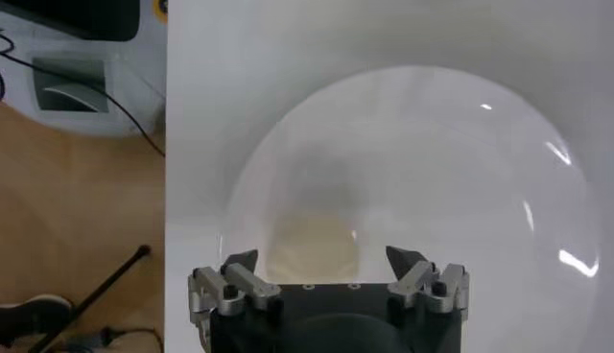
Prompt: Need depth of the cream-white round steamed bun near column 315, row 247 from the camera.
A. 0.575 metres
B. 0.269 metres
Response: B

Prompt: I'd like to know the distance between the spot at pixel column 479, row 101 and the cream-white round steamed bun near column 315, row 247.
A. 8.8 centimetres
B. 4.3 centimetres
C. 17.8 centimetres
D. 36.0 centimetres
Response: C

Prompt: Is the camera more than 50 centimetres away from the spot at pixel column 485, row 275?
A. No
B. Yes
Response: A

